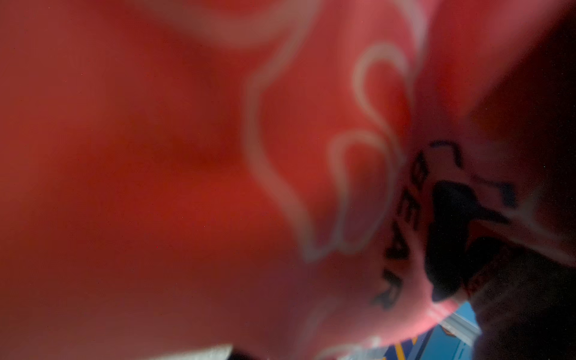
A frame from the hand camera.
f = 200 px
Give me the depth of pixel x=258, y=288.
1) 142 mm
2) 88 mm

2

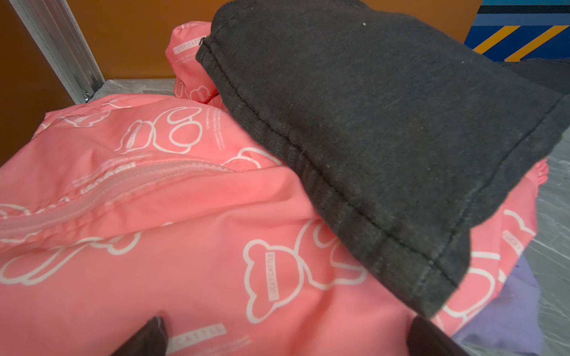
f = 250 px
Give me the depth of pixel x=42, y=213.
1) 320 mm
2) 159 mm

2

